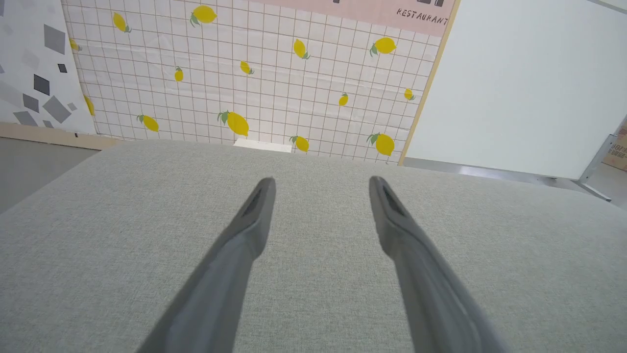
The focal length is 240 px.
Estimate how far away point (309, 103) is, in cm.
90.3
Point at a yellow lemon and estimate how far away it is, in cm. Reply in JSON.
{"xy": [384, 141], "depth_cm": 98.0}
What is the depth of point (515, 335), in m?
0.201
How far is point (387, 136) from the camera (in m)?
0.971
